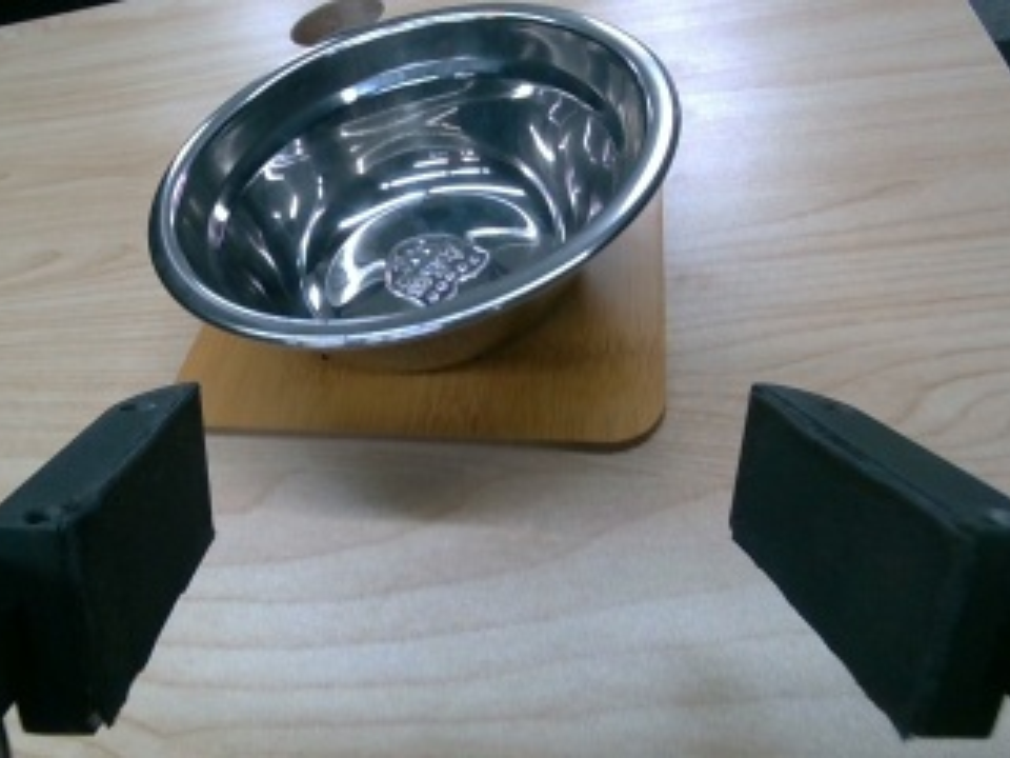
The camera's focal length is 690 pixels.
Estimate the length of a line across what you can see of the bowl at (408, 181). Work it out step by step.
Physical span ≈ 12.6 cm
Edge pixels: (200, 315), (650, 54)
Apparent span = √((650 - 200)² + (315 - 54)²) = 520 px
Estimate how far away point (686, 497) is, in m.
0.153
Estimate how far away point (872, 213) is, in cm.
18.9
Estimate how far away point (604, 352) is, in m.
0.178
